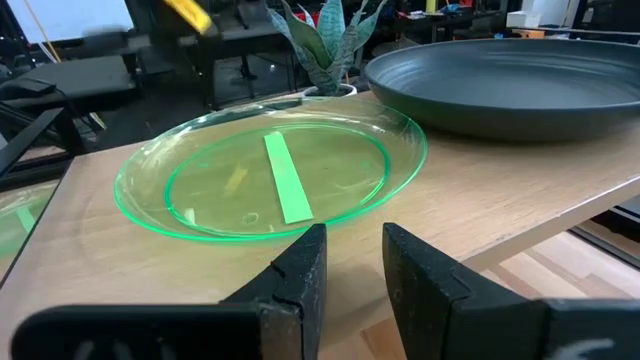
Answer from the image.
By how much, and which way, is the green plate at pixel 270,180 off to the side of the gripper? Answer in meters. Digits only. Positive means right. -0.041
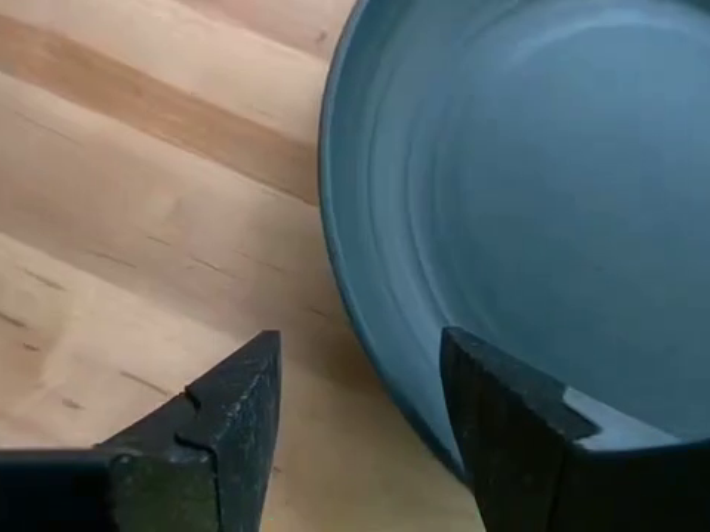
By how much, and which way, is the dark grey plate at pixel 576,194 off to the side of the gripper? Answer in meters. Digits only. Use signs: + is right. +0.064
